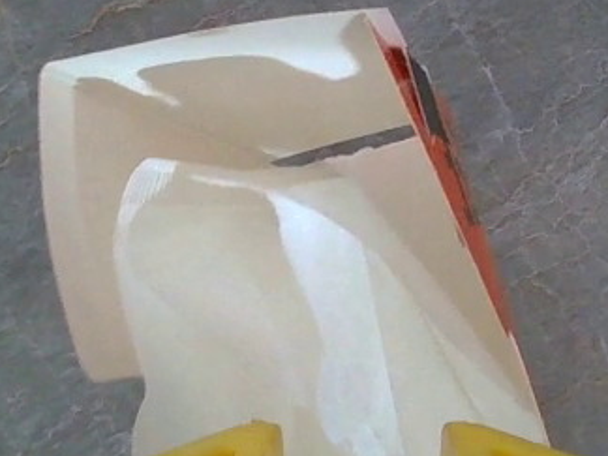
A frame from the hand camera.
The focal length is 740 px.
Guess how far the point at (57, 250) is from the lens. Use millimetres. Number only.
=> 115
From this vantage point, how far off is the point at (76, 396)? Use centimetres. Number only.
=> 23.9
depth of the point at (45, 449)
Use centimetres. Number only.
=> 23.9
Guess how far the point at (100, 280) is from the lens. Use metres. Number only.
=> 0.117
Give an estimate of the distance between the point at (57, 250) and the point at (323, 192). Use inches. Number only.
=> 1.6
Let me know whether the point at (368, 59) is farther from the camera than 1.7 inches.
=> yes
